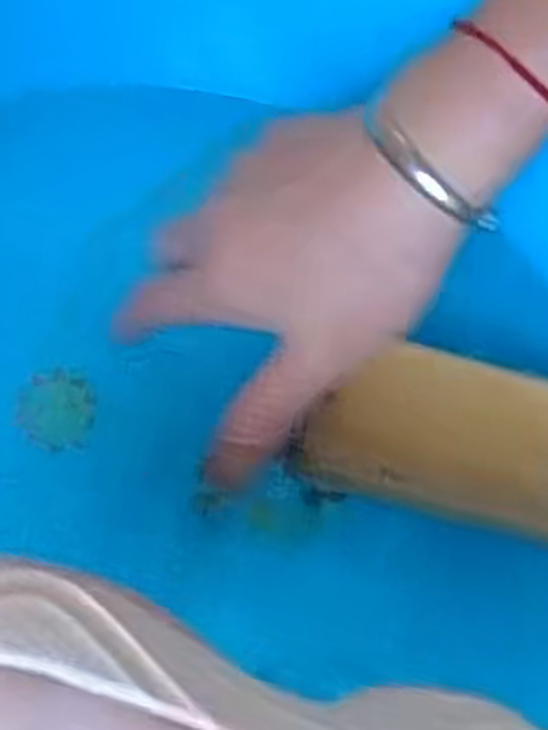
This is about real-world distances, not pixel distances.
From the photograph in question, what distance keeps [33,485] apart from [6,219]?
11.8 centimetres

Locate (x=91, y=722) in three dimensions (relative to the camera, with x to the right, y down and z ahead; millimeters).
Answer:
(-38, 72, 245)

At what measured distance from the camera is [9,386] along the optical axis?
51.1 cm

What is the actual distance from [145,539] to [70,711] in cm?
26.4

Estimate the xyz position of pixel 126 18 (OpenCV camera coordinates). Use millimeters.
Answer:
(-63, -148, 470)

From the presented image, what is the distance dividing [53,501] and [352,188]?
22.8 centimetres

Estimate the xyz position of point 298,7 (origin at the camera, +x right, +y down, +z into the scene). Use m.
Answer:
(0.011, -0.148, 0.459)

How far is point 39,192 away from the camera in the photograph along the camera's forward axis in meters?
0.50

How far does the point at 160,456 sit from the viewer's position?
1.691ft

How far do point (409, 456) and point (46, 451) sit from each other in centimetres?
16.4

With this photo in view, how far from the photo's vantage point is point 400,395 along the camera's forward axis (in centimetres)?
45.1

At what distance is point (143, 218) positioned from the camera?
1.683 feet

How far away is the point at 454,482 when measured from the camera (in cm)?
44.4

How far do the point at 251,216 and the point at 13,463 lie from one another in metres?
0.20

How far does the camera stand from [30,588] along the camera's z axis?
0.26 m

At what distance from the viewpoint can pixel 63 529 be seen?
0.50 m

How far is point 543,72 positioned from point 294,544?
23.9cm

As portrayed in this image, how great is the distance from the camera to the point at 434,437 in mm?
448
